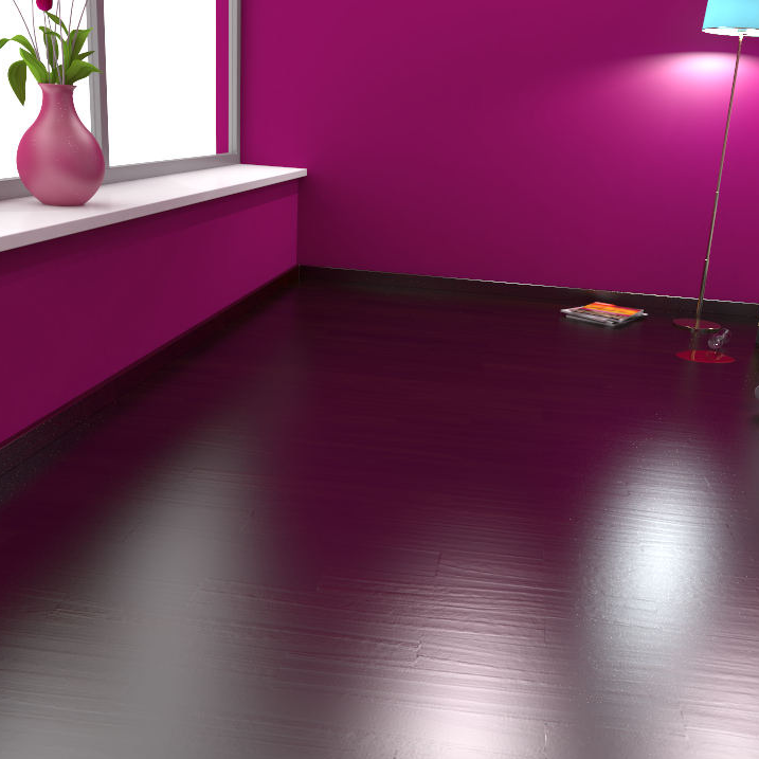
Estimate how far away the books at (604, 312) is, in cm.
403.2
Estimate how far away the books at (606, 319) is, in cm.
404.2
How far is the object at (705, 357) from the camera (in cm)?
346.1
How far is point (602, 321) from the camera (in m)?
4.037
